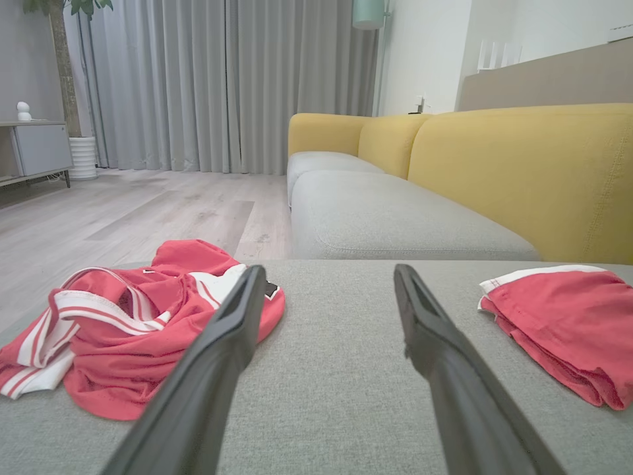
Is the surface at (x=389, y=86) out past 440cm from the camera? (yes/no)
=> no
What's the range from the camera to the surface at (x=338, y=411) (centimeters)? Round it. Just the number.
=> 23
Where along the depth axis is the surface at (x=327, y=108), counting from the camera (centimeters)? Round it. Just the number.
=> 366
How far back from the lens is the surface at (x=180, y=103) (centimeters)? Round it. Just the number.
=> 348
